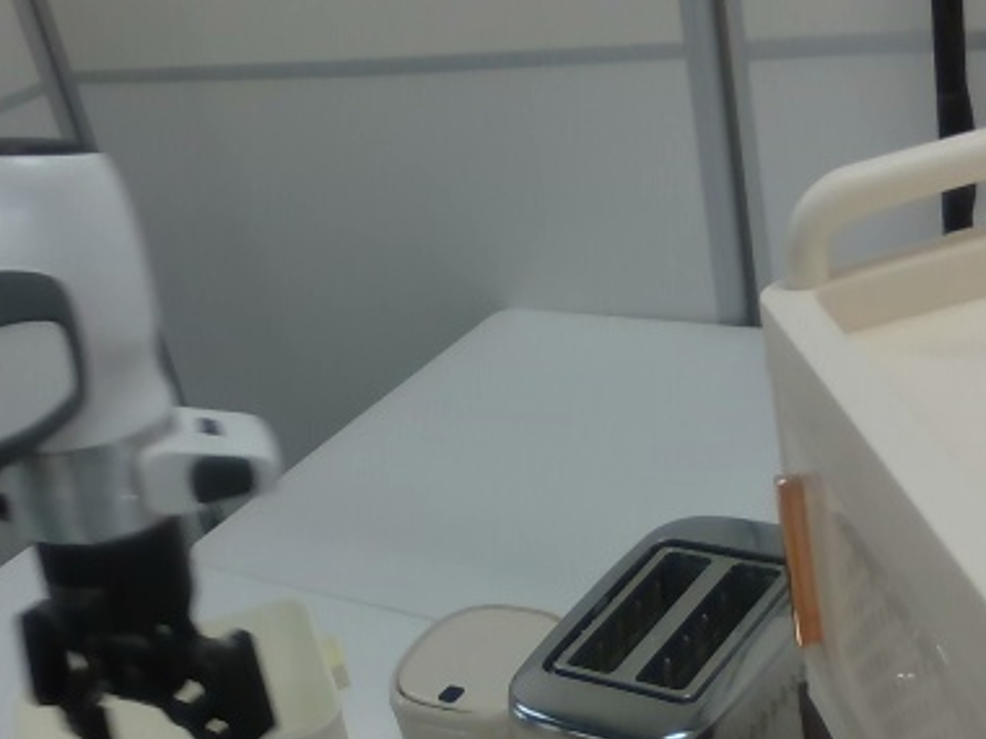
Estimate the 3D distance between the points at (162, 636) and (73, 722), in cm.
10.3
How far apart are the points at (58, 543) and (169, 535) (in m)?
0.055
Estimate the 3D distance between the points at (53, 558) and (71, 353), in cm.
12.2
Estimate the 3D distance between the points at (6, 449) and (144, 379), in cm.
9.2
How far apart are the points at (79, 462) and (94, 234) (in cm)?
10.4
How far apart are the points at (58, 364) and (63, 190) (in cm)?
7.7
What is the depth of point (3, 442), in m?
0.664
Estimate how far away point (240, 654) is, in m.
0.792
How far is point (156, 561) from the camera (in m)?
0.776
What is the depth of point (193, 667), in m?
0.817
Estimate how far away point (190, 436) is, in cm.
75.9
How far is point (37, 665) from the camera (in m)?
0.854
